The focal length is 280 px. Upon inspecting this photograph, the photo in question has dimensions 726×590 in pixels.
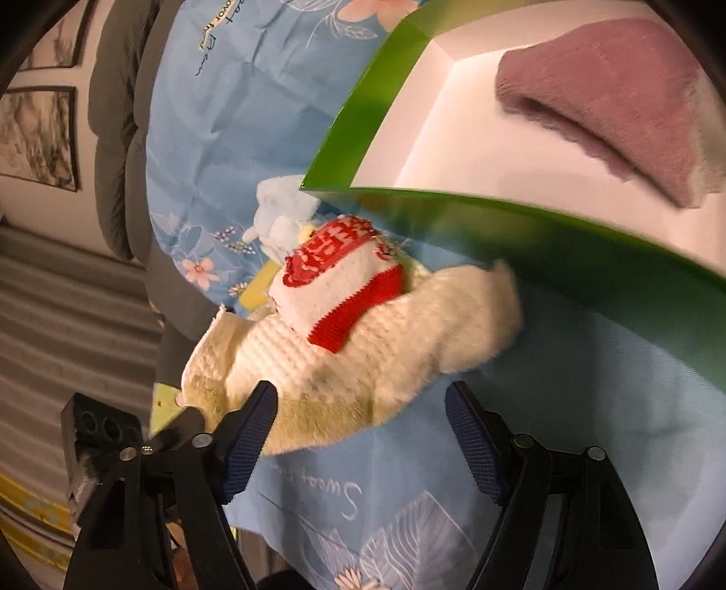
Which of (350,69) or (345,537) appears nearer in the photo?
(345,537)

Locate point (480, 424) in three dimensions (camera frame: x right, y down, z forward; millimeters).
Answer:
(39, 37, 80)

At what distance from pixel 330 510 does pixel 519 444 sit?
0.18m

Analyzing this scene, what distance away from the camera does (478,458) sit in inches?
2.96

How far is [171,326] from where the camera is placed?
1.07 meters

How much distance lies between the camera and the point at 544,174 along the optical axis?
10.9 centimetres

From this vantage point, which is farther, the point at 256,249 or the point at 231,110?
the point at 256,249

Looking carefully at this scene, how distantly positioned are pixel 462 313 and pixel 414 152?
0.16 metres

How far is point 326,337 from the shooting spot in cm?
14.1

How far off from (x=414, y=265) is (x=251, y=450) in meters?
0.12

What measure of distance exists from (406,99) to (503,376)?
0.22 m

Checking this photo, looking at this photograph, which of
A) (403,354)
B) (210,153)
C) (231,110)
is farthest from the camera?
(210,153)

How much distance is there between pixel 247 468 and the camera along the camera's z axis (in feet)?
0.25

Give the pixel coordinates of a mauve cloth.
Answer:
[626, 100]

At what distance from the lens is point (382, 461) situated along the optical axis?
0.15m

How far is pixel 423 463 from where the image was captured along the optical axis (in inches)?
5.12

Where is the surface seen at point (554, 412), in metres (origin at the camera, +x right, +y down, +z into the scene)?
(0.077, 0.041, 0.086)

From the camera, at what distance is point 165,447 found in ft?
0.35

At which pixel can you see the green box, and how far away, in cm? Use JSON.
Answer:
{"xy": [522, 218], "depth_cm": 5.7}
